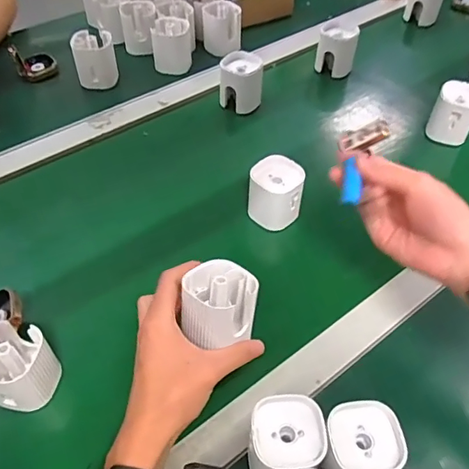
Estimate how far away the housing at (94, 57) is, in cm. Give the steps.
Edge pixels: (100, 30), (100, 90)
Real size ≈ 8.9 cm
Apparent size = 90 − 30 = 60 px
Focal length ≈ 480 px
Depth = focal length × real size / apparent size = 480 × 8.9 / 60 = 71.2 cm
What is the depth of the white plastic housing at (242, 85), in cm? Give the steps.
Edge pixels: (241, 50), (241, 114)
Real size ≈ 9.4 cm
Apparent size = 114 − 50 = 64 px
Depth = focal length × real size / apparent size = 480 × 9.4 / 64 = 70.5 cm
